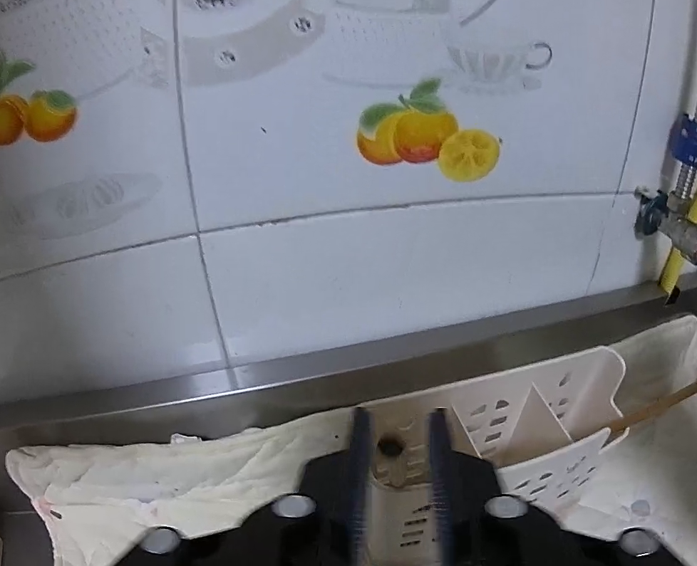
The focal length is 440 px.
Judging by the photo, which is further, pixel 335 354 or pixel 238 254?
pixel 335 354

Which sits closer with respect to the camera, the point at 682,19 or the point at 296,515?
the point at 296,515

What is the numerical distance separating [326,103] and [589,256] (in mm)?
273

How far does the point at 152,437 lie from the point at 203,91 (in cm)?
23.9

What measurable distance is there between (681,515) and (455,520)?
388 millimetres

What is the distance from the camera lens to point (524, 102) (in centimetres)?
26.0

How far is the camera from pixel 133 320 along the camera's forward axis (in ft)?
0.904

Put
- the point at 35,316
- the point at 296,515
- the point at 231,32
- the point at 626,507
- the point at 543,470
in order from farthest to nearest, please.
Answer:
the point at 626,507 > the point at 35,316 > the point at 543,470 > the point at 231,32 > the point at 296,515

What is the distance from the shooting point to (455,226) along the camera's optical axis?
0.303 metres

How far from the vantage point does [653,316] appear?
40.2 cm

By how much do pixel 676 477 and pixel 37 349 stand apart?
22.62 inches

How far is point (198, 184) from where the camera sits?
0.241m

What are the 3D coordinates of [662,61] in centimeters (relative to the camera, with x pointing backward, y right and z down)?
(-25.9, 24.9, -19.0)

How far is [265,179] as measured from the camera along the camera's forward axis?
0.824 ft

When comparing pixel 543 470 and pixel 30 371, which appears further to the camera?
pixel 30 371

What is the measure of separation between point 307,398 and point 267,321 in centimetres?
6.4

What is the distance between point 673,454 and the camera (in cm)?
33.5

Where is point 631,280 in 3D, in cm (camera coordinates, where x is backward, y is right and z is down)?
(-39.4, 29.7, -0.7)

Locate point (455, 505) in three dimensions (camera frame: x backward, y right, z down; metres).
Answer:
(-0.079, 0.021, 0.045)

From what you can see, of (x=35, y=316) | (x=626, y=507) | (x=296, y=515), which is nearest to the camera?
(x=296, y=515)

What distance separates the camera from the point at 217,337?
0.990ft

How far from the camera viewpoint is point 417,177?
0.904 ft

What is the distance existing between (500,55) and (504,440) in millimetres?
273
